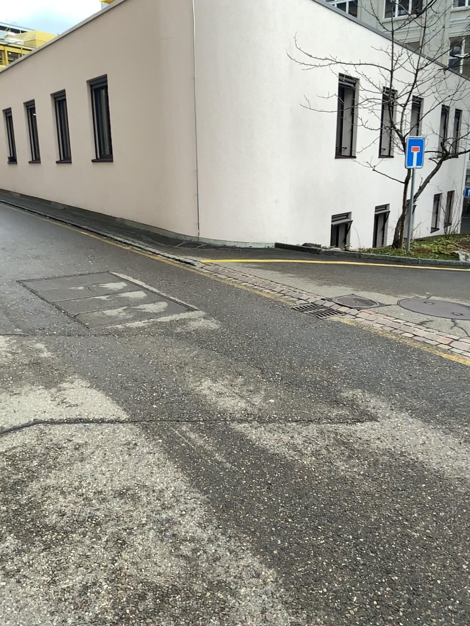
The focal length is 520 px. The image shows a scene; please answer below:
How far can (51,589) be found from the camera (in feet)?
6.23

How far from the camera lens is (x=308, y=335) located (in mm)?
4844

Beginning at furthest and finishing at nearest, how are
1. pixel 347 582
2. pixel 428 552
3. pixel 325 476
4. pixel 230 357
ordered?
1. pixel 230 357
2. pixel 325 476
3. pixel 428 552
4. pixel 347 582

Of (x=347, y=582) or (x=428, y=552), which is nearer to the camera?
(x=347, y=582)

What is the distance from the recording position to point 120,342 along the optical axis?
4414mm

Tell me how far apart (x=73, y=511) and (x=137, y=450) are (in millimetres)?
555

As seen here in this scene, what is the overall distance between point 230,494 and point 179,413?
865 millimetres

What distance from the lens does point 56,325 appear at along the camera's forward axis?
15.7ft

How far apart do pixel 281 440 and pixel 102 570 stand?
1269 millimetres

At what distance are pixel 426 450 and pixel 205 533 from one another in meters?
1.39

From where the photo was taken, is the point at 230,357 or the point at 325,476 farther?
the point at 230,357

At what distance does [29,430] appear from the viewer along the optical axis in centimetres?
297

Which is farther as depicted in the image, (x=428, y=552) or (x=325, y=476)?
(x=325, y=476)

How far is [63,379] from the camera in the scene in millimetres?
3650

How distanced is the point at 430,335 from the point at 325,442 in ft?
8.12

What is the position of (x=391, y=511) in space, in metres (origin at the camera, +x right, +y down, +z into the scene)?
(0.72, 0.94, 2.39)

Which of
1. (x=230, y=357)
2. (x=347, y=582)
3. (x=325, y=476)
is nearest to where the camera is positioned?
(x=347, y=582)

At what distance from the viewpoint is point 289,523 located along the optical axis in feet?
7.48

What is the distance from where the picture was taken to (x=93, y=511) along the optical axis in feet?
7.59

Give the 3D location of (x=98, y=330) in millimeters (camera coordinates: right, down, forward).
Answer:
(-1230, 217, 4711)

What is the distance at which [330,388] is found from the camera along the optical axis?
367cm

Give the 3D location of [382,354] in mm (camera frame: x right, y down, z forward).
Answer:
(1246, 409, 4391)

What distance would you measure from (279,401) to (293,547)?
4.48 feet
